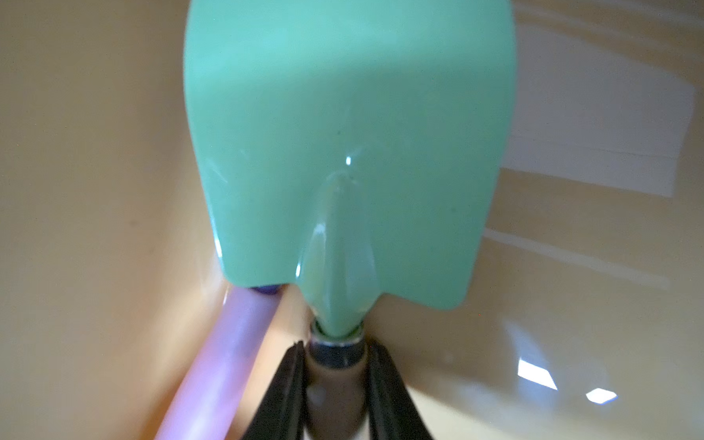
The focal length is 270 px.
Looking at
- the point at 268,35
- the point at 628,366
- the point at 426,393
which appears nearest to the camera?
the point at 268,35

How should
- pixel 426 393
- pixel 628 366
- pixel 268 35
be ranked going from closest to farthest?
pixel 268 35, pixel 628 366, pixel 426 393

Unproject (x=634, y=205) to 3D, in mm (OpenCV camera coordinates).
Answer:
(65, -3, 64)

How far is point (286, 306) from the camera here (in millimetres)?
98

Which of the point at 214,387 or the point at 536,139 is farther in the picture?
the point at 214,387

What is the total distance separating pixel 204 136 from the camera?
0.056 meters

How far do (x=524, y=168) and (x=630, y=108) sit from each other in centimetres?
2.2

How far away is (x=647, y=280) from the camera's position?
6.8cm

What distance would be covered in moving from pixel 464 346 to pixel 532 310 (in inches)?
0.89

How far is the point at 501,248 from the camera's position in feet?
0.249

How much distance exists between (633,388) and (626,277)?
0.102 ft

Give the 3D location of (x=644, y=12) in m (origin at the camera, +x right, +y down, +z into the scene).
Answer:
(0.059, -0.039, 0.055)

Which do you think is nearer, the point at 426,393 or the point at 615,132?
the point at 615,132

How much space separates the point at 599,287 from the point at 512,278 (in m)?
0.019

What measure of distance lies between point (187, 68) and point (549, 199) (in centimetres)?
8.8

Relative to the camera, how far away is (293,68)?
53mm

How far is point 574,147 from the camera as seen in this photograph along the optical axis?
0.210 feet

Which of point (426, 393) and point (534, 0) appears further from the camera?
point (426, 393)

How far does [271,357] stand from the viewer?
10.3 cm

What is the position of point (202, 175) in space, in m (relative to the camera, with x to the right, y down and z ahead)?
(-0.034, -0.010, 0.059)

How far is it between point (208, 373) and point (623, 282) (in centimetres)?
12.1

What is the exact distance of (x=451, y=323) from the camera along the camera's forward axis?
8.7cm

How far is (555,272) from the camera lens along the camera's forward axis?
0.242ft
